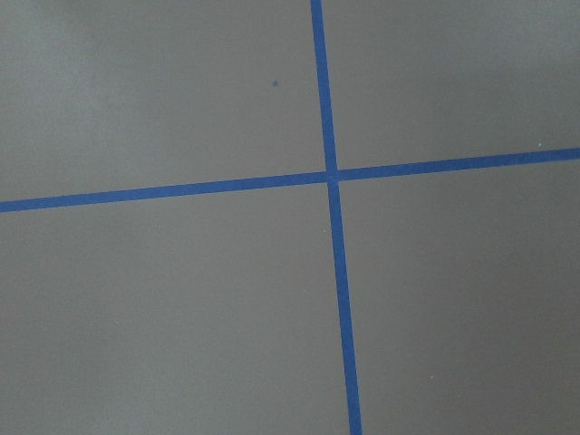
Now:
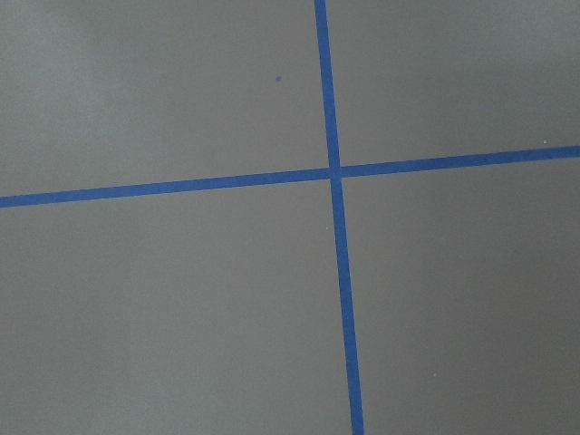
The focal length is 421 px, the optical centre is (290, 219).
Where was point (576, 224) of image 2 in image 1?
[572, 226]
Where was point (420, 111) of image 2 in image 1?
[416, 114]
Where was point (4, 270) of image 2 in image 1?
[4, 274]
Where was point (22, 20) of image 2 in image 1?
[21, 26]
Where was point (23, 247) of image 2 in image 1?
[22, 252]
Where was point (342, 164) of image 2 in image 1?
[339, 168]
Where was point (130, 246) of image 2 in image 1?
[128, 249]
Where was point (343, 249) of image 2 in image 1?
[341, 252]
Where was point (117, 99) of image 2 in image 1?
[115, 104]
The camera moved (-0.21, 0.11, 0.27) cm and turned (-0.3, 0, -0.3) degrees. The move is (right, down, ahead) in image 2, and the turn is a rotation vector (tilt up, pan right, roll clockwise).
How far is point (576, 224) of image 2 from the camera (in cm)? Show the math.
Same point in image 1: (572, 226)
Lens distortion: small
With the camera's turn undone = (572, 226) rotated by (0.3, 0, 0.3) degrees = (572, 225)
Shift in x = 572 - 576 = -4 px, too small to triangulate
Depth by eye ≈ 35.7 cm
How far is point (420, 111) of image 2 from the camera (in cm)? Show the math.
Same point in image 1: (416, 114)
Lens distortion: small
With the camera's turn undone = (416, 114) rotated by (0.3, 0, 0.3) degrees = (417, 112)
Shift in x = 417 - 420 = -3 px, too small to triangulate
Depth by eye ≈ 37.4 cm
